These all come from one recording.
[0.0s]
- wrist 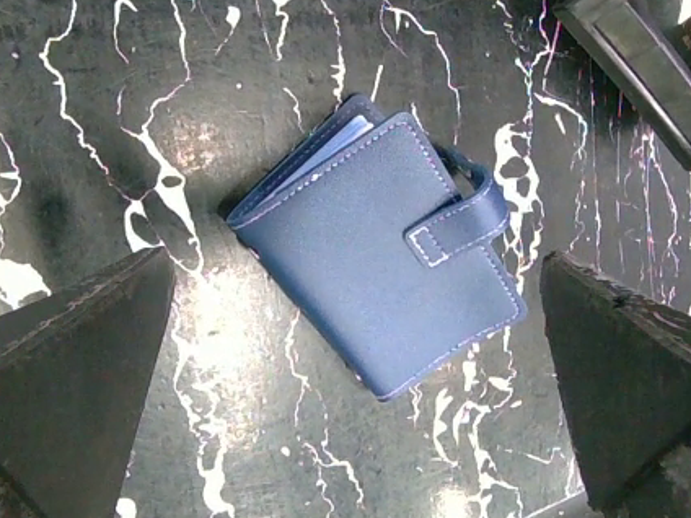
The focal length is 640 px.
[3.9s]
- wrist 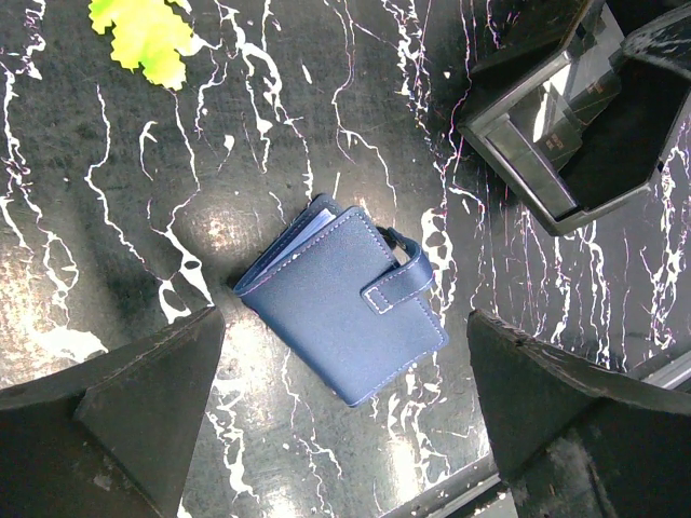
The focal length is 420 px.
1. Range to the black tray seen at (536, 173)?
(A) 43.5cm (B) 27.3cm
(B)
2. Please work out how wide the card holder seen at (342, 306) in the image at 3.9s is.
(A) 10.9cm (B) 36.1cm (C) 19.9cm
(A)
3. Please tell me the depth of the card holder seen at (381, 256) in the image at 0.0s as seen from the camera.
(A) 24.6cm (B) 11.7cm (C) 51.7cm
(A)
